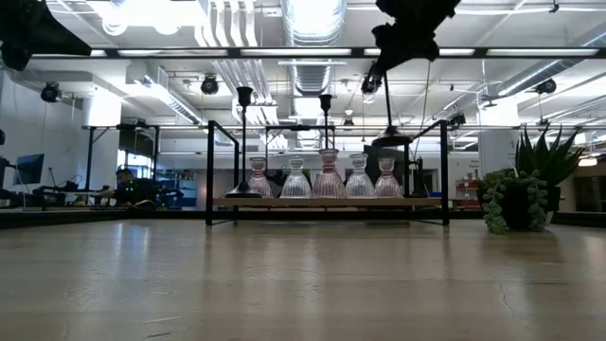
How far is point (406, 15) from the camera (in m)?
0.428
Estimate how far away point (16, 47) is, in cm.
48.5
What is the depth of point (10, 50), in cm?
47.1
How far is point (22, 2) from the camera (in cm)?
37.2
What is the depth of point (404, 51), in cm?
50.2
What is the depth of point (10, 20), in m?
0.447
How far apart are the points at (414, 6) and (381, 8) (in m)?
0.076
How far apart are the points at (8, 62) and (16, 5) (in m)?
0.153
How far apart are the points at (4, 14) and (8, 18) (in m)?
0.027
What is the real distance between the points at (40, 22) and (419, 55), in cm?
58.2
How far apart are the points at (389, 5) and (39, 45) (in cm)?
51.2
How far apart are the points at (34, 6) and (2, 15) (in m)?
0.039
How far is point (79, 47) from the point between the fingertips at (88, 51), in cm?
1.7
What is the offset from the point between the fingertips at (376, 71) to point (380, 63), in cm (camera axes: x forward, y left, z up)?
-1.4, -0.3, 0.9
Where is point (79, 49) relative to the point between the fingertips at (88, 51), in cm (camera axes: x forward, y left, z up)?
-1.7, 0.3, -0.3
